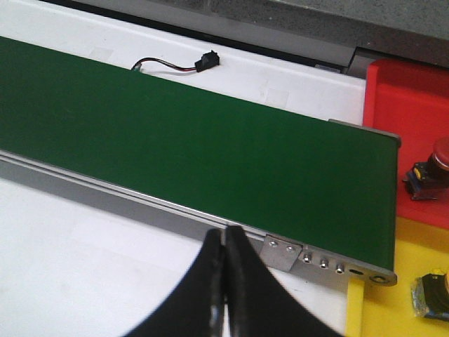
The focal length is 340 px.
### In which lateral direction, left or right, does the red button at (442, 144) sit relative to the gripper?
Right.

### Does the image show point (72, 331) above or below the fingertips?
Below.

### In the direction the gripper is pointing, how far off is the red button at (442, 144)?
Around 0.243 m.

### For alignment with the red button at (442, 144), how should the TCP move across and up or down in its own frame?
Right: 0.220 m, then down: 0.038 m.

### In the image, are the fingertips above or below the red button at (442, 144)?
Below.

